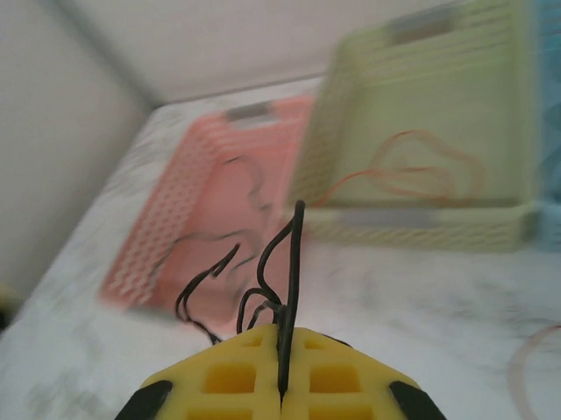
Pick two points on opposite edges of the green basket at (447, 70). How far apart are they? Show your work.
Real span ~ 21.9 cm
Edges: (312, 116), (536, 127)
Span in pixels = sqrt((536 - 312)**2 + (127 - 116)**2) = 224 px
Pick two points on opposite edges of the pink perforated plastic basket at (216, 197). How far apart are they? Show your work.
Real span ~ 30.1 cm
Edges: (165, 312), (270, 102)
Span in pixels = sqrt((270 - 165)**2 + (312 - 102)**2) = 235 px
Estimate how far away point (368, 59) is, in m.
0.475
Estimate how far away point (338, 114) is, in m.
0.456
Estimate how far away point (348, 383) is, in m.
0.071
